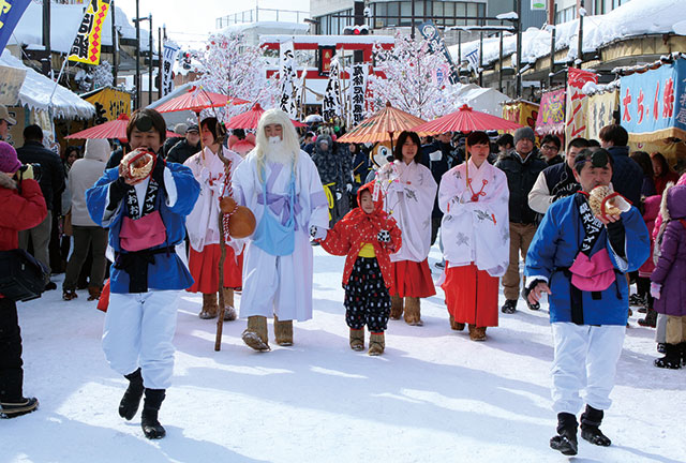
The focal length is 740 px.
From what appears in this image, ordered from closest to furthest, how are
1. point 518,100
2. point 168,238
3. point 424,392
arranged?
point 168,238
point 424,392
point 518,100

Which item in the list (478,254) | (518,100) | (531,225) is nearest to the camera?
(478,254)

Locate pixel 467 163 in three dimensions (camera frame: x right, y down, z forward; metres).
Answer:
(1.07, -0.58, 6.30)

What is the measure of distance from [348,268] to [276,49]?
40.5 m

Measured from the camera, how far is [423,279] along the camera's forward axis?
6.80 m

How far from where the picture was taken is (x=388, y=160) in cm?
710

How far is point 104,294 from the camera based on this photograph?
4.43 meters

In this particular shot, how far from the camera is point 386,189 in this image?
6898 mm

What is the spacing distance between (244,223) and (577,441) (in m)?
2.76

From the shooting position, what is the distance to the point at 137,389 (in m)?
3.96

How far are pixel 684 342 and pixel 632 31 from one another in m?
10.9

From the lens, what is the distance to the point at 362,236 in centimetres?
580

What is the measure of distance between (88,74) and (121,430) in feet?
74.7

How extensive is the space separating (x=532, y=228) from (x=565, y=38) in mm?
14411

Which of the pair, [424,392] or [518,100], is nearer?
[424,392]

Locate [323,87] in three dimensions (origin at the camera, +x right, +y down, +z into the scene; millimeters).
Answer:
(-1164, -8462, 43188)

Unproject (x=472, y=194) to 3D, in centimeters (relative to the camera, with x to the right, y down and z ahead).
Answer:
(111, -32, 630)

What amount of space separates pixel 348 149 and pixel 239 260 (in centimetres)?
595

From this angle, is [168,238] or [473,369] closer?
[168,238]

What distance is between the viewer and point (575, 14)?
3212cm

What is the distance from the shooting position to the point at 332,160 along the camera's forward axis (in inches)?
476

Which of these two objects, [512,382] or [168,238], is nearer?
[168,238]

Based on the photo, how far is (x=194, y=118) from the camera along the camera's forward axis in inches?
909
